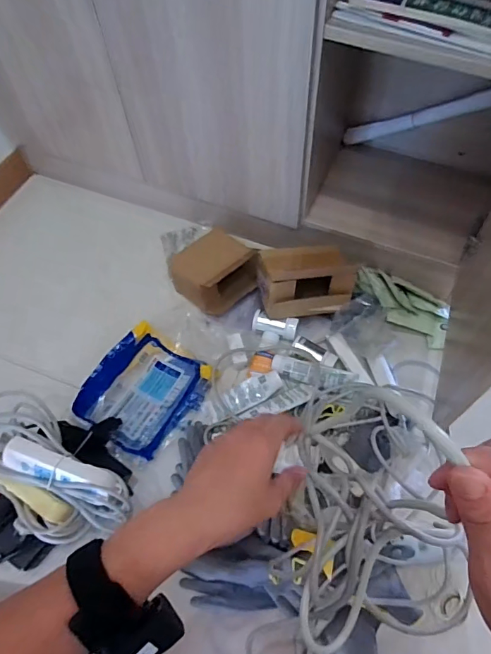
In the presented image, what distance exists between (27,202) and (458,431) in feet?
4.02

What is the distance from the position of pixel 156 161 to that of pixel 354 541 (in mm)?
909

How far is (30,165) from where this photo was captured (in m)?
1.28

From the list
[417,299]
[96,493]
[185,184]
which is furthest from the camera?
[185,184]

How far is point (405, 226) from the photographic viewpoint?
1016 millimetres

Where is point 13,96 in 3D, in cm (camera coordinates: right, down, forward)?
(-53.2, -52.7, 112.5)

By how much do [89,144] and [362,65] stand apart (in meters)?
0.65

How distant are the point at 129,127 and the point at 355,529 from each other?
3.007ft

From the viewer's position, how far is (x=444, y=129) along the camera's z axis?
100.8 centimetres

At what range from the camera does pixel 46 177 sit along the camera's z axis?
1292mm

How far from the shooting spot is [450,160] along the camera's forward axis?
1.03 meters

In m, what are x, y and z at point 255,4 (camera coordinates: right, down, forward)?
(0.017, -0.465, 0.692)

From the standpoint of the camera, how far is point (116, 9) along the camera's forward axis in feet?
2.64

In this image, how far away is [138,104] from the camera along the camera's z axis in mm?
920

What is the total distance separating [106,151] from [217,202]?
0.28 m

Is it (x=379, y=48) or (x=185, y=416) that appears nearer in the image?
(x=379, y=48)

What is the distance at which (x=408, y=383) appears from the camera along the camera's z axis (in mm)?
945

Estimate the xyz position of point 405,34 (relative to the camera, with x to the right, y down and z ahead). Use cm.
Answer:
(23.6, -42.4, 67.2)

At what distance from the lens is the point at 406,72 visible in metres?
1.06

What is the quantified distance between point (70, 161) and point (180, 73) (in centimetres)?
52.0

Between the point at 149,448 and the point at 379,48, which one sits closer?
the point at 379,48

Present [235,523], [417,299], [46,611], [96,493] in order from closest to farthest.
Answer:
[46,611] < [235,523] < [96,493] < [417,299]

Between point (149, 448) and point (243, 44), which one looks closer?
point (243, 44)
